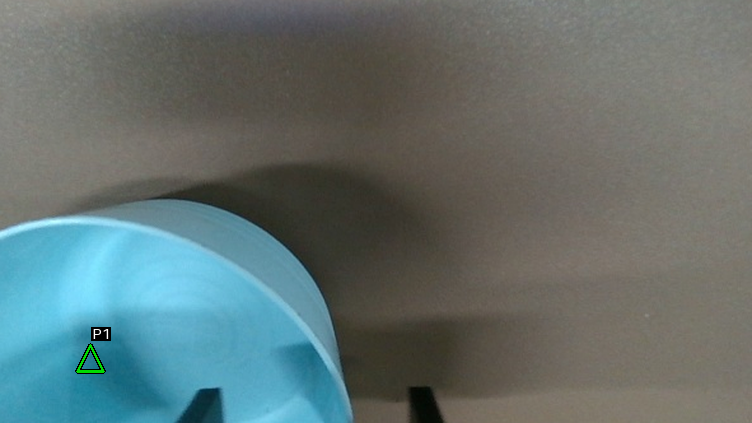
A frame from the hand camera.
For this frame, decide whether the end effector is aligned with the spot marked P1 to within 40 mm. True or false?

False

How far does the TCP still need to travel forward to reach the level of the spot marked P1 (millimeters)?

Still 11 mm.

